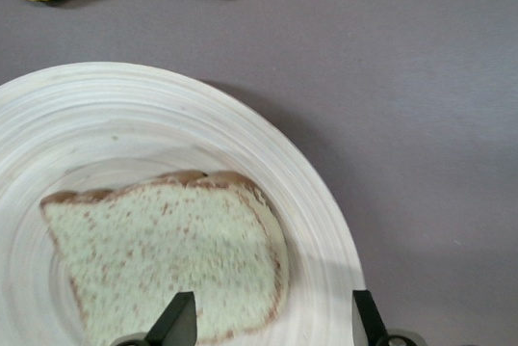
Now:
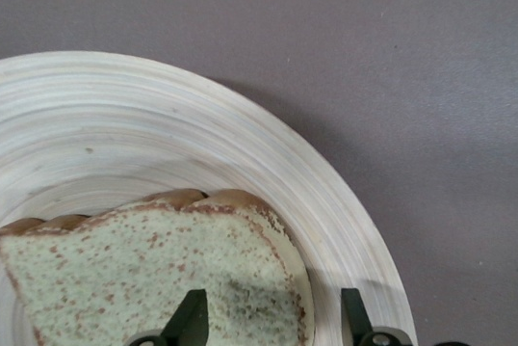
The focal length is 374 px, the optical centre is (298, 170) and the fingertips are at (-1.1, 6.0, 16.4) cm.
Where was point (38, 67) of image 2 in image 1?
[78, 73]
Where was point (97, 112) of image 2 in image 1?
[122, 108]
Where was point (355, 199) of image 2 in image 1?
[321, 182]
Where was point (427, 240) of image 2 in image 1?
[382, 216]
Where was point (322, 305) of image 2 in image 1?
[295, 262]
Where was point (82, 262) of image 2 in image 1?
[108, 225]
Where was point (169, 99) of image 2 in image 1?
[179, 100]
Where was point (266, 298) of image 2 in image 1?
[250, 254]
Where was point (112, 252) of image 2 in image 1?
[132, 217]
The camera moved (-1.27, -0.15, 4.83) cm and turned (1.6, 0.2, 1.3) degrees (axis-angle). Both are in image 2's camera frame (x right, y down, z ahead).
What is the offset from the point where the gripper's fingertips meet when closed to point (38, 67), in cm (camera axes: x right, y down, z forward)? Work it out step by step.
Match in image 1: (78, 73)
Lens distortion: small
With the camera's turn undone = (78, 73) rotated by (-1.6, -0.2, -1.3) degrees = (76, 89)
Shift in x = 76 - 38 = 38 px
Pixels from centre = 76 - 298 = -222 px
Depth = (focal length * move right - pixels from centre * move ahead) / shift = (374 * (-1.27) - (-222) * 4.83) / 38 = (-474.98 - (-1072.26)) / 38 = 597.28 / 38 = 15.7 cm
Right of the camera ≈ -11.1 cm
Down from the camera ≈ -4.4 cm
From the fingertips = (right, down, depth) - fingertips = (-11.1, -4.4, 15.7) - (-1.1, 6.0, 16.4) = (-10.0, -10.4, -0.7) cm
If I closed now, would that point be between the fingertips? no
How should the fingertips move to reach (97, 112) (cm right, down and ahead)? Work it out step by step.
Match in image 1: (122, 108)
Lens distortion: small
With the camera's turn undone = (122, 108) rotated by (-1.6, -0.2, -1.3) degrees = (120, 123)
Shift in x = 120 - 97 = 23 px
Pixels from centre = 120 - 298 = -178 px
Depth = (focal length * move right - pixels from centre * move ahead) / shift = (374 * (-1.27) - (-178) * 4.83) / 23 = (-474.98 - (-859.74)) / 23 = 384.76 / 23 = 16.7 cm
Right of the camera = (x - centre x) * depth / focal length = (97 - 298) * 16.7 / 374 = -9.0 cm
Down from the camera = (y - centre y) * depth / focal length = (112 - 170) * 16.7 / 374 = -2.6 cm
From the fingertips = (right, down, depth) - fingertips = (-9.0, -2.6, 16.7) - (-1.1, 6.0, 16.4) = (-7.9, -8.6, 0.3) cm
If I closed now, would that point be between the fingertips? no
